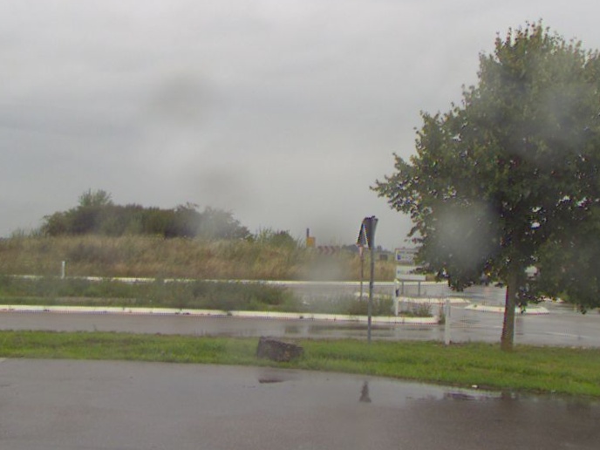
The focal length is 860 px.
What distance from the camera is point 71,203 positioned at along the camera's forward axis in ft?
210

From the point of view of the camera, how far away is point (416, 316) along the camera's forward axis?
28.4 m

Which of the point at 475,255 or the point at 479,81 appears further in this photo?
the point at 479,81

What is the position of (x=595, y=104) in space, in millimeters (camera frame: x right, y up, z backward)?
(5405, 2136, -16881)

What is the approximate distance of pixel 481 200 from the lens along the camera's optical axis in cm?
1539

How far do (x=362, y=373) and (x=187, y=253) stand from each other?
40394 mm

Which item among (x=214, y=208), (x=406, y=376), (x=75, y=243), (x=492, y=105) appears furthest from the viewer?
(x=214, y=208)

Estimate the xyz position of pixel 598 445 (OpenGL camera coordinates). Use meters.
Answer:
(4.96, -3.57, -15.04)

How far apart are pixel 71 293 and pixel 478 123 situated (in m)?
18.6

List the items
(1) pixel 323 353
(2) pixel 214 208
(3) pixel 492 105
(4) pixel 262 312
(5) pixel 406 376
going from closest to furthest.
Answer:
(5) pixel 406 376
(1) pixel 323 353
(3) pixel 492 105
(4) pixel 262 312
(2) pixel 214 208

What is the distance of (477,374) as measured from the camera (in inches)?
424

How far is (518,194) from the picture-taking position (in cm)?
1530

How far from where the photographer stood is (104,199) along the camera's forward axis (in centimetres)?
6383

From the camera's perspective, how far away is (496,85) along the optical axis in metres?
15.5

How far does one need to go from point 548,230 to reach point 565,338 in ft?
18.8

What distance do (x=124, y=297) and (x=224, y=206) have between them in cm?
3791

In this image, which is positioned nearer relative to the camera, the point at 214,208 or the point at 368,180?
the point at 368,180

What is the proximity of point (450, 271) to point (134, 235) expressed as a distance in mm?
44763

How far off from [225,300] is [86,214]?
3636 centimetres

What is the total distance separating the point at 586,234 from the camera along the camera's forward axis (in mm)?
15073

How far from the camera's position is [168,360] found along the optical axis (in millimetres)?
11226

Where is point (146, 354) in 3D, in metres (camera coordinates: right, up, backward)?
(-2.04, -1.65, -11.18)

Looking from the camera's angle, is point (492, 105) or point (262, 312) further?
point (262, 312)
